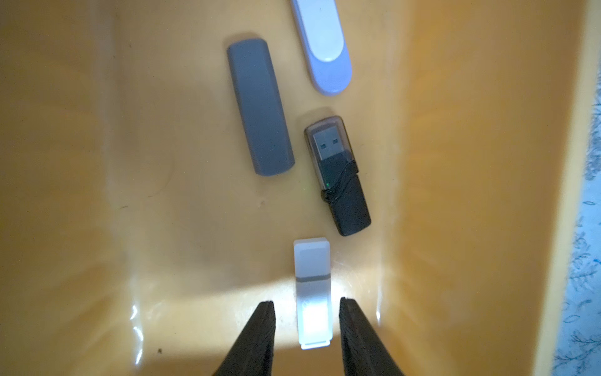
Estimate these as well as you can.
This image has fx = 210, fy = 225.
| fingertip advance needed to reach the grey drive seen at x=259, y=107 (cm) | 3.5 |
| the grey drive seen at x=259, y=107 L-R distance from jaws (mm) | 20 left |
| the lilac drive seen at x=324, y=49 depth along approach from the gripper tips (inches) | 1.8 |
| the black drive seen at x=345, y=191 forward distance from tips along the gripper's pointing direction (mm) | 28 |
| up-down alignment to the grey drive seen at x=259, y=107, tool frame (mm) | 76 up |
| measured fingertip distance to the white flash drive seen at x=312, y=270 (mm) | 18 |
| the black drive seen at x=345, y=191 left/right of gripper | right |
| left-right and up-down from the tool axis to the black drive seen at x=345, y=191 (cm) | 2.0 right, 4.1 up |
